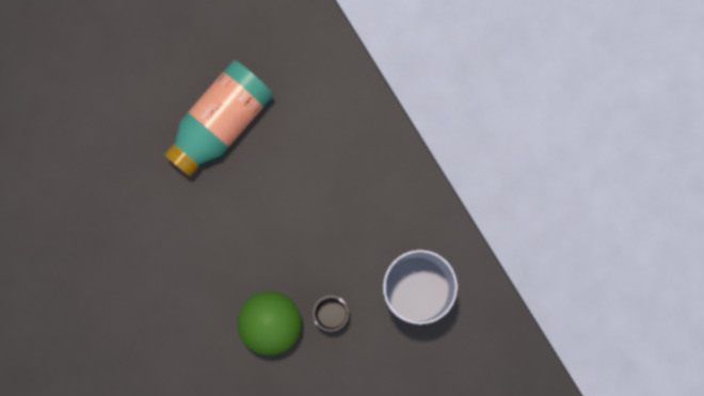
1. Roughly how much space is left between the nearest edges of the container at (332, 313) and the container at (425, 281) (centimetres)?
3 cm
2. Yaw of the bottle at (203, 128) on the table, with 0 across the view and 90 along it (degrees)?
49°
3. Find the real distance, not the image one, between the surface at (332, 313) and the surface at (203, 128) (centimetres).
20 cm
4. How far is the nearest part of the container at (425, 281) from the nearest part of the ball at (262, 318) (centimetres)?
8 cm
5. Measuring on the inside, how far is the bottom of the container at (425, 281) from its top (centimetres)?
8 cm
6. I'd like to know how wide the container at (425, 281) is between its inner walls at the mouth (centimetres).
6 cm
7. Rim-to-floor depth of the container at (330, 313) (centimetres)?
3 cm
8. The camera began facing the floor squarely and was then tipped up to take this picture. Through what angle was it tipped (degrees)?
6°
